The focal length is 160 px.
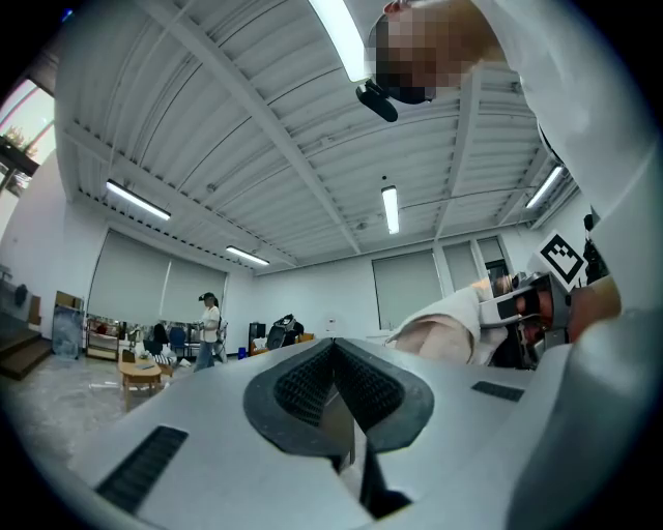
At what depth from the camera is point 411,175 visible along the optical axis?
2.08m

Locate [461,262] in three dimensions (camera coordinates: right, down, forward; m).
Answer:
(3.454, 0.011, 3.472)

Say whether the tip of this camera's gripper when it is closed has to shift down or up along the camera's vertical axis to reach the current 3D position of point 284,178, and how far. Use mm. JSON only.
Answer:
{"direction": "up", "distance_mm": 1270}

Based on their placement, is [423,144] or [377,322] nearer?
[423,144]

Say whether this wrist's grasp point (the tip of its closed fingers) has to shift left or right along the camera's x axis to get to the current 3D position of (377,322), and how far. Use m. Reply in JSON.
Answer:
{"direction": "right", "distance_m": 1.157}

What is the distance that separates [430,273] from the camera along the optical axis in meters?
3.70

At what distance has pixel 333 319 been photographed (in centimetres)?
395.3

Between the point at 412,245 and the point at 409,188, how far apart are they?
80.53 inches

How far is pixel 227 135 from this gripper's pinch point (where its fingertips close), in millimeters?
2279

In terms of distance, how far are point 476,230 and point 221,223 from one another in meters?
5.99

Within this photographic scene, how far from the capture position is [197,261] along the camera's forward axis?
3.75 m

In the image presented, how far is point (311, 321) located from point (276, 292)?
1.66m

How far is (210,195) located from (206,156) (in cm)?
77.2

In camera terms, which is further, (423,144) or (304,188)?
(304,188)

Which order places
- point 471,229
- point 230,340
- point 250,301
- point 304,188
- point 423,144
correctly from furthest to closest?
point 250,301 > point 230,340 > point 471,229 > point 304,188 > point 423,144

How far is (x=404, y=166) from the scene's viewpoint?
1.93m

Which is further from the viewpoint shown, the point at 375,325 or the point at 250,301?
the point at 250,301

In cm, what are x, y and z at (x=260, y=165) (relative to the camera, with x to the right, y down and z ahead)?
(-95.5, -129.9, 178.3)

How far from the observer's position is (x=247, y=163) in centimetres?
171.4

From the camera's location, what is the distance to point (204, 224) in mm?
2782

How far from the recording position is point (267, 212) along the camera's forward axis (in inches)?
107.69

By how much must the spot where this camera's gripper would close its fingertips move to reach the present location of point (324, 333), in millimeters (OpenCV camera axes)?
(-202, 1854, 3798)

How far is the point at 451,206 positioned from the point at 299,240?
3404 mm

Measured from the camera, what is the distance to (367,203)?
8.874 ft

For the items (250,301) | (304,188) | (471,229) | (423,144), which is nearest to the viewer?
(423,144)

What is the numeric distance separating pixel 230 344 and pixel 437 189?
683.9 cm

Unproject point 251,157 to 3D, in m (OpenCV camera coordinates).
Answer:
(-1.040, -1.344, 1.657)
